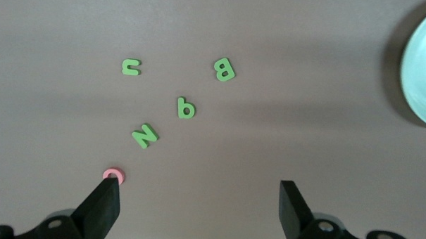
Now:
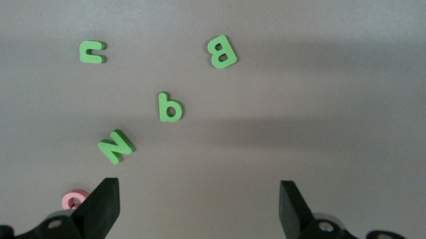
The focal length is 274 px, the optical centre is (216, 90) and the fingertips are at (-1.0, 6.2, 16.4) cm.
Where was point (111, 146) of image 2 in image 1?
[142, 135]
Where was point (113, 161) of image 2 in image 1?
[142, 146]
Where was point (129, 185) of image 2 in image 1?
[154, 164]
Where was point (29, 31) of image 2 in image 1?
[86, 50]
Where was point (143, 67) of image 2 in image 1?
[167, 79]
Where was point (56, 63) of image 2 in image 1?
[104, 74]
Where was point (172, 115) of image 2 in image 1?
[187, 113]
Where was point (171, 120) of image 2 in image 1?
[186, 117]
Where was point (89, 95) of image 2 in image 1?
[127, 97]
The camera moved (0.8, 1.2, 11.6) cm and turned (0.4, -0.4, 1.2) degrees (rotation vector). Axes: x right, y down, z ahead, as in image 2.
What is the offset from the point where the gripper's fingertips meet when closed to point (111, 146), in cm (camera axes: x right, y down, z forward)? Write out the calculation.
Match in image 1: (142, 135)
Lens distortion: small
With the camera's turn undone = (142, 135) rotated by (-0.4, 0.4, -1.2) degrees = (145, 138)
Shift in x = 145 - 111 = 34 px
Pixels from centre = 145 - 216 = -71 px
Depth = (focal length * move right - pixels from centre * move ahead) / shift = (274 * 0.8 - (-71) * 11.6) / 34 = (219.2 - (-823.6)) / 34 = 1042.8 / 34 = 30.7 cm
Right of the camera: about -11.8 cm
Down from the camera: about 6.4 cm
Offset = (right, down, depth) - fingertips = (-11.8, 6.4, 30.7) - (-1.0, 6.2, 16.4) = (-10.8, 0.2, 14.3) cm
Would closing now pinch that exact spot? no
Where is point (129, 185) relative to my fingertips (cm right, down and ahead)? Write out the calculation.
Match in image 1: (154, 164)
Lens distortion: small
With the camera's turn undone = (154, 164) rotated by (-0.4, 0.4, -1.2) degrees = (157, 167)
Shift in x = 157 - 129 = 28 px
Pixels from centre = 157 - 216 = -59 px
Depth = (focal length * move right - pixels from centre * move ahead) / shift = (274 * 0.8 - (-59) * 11.6) / 28 = (219.2 - (-684.4)) / 28 = 903.6 / 28 = 32.3 cm
Right of the camera: about -10.3 cm
Down from the camera: about 11.4 cm
Offset = (right, down, depth) - fingertips = (-10.3, 11.4, 32.3) - (-1.0, 6.2, 16.4) = (-9.3, 5.2, 15.9) cm
Would closing now pinch that exact spot? no
